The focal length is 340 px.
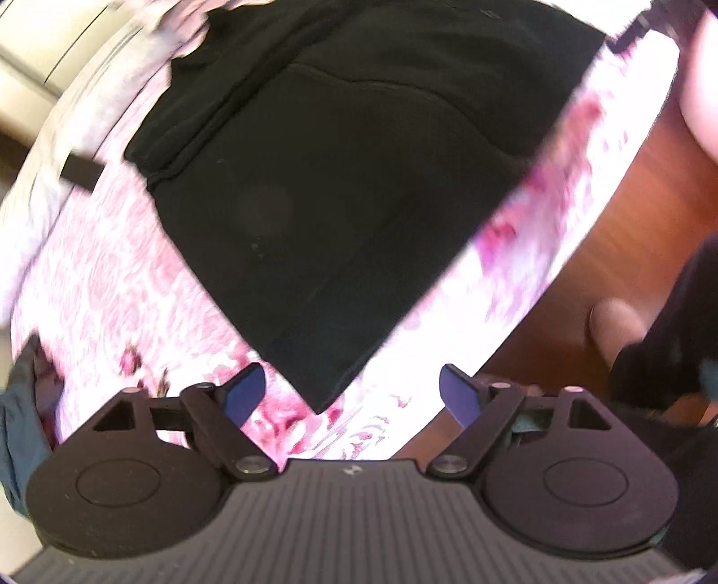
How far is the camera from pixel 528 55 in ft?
0.793

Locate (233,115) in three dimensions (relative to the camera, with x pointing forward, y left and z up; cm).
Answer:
(37.0, 15.9, 23.6)

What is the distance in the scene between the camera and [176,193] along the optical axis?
1.268ft

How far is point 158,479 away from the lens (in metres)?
0.051

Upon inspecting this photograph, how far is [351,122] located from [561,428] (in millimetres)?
309

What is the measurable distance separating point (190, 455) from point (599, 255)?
952 millimetres

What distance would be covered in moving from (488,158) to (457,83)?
0.270 ft

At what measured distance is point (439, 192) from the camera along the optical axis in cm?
26.5

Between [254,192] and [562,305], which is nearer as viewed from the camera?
[254,192]

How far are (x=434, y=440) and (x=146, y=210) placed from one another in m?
0.721

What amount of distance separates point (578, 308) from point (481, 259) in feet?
2.116

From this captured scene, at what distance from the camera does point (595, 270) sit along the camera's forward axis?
713mm

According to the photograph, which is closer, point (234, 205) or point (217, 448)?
point (217, 448)

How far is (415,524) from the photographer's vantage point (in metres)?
0.046

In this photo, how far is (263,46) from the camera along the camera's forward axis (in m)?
0.374

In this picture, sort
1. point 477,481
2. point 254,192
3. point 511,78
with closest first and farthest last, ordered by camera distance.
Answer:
point 477,481, point 511,78, point 254,192

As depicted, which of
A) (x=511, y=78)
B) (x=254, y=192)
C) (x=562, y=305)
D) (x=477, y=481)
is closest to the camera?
(x=477, y=481)

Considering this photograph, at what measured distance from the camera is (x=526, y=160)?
0.254 meters

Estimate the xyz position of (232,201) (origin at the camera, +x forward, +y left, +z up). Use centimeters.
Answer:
(34.4, 13.7, 10.5)

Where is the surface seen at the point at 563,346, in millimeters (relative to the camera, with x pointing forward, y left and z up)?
(723, -525, -126)

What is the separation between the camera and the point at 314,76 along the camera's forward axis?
32.4 cm

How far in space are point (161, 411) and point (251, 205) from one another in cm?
28.5

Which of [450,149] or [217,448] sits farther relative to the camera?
[450,149]
